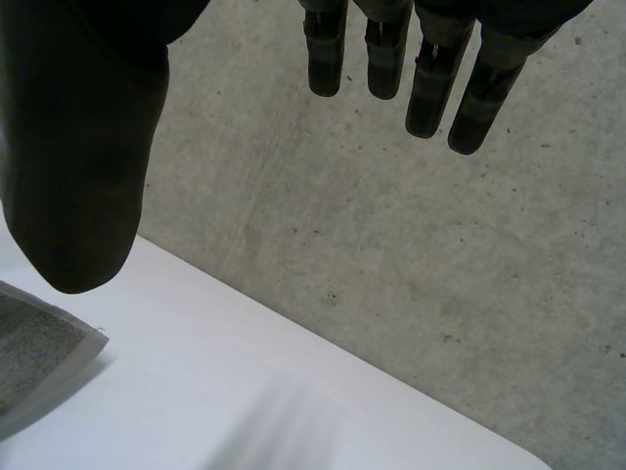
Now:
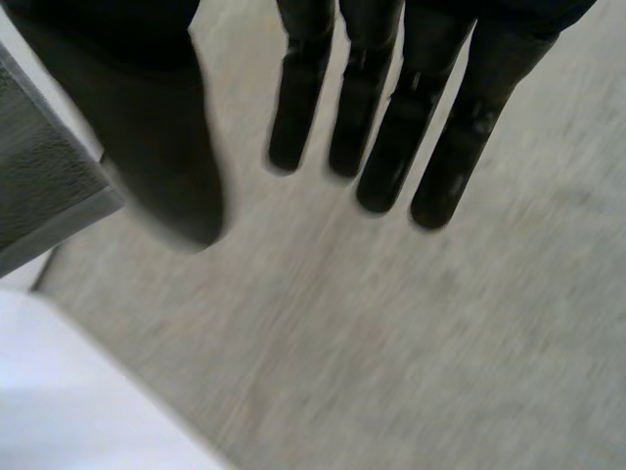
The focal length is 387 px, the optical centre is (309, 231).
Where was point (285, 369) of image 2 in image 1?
[274, 209]
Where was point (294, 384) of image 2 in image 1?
[284, 219]
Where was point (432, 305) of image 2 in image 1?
[399, 146]
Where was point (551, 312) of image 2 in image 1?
[491, 146]
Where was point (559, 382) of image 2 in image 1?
[491, 199]
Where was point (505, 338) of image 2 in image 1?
[455, 169]
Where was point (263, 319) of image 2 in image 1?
[250, 168]
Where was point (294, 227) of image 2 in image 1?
[272, 80]
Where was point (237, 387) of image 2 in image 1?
[232, 227]
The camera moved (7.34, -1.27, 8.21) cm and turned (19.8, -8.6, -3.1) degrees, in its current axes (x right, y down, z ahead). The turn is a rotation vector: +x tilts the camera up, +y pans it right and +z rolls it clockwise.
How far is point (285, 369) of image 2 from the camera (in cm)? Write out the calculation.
Same point in image 1: (274, 209)
Lens distortion: small
With the camera's turn undone = (274, 209) rotated by (-19.8, 8.6, 3.1) degrees = (330, 346)
Parallax in x = 330 - 285 = 45 px
Pixels from centre = 330 - 309 = 21 px
Depth = (focal length * move right - pixels from centre * move ahead) / parallax = (387 * 7.34 - 21 * 8.21) / 45 = (2840.58 - 172.41) / 45 = 2668.17 / 45 = 59.3 cm
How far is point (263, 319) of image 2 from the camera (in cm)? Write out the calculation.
Same point in image 1: (250, 168)
Lens distortion: small
With the camera's turn undone = (250, 168) rotated by (-19.8, 8.6, 3.1) degrees = (309, 302)
Parallax in x = 309 - 263 = 46 px
Pixels from centre = 309 - 309 = 0 px
Depth = (focal length * move right - pixels from centre * move ahead) / parallax = (387 * 7.34 - 0 * 8.21) / 46 = (2840.58 - 0) / 46 = 2840.58 / 46 = 61.8 cm
